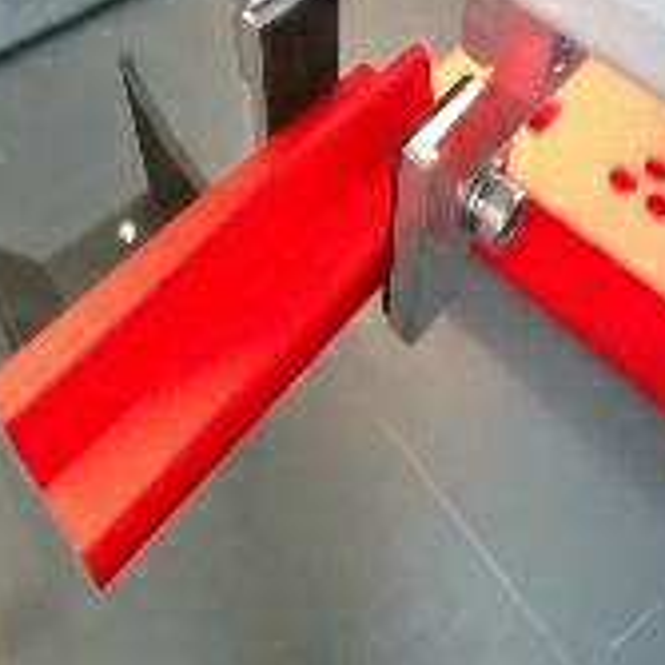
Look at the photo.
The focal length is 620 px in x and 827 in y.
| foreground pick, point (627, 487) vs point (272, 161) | point (272, 161) |
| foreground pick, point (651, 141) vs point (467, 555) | point (467, 555) |
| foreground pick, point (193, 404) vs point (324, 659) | point (193, 404) |
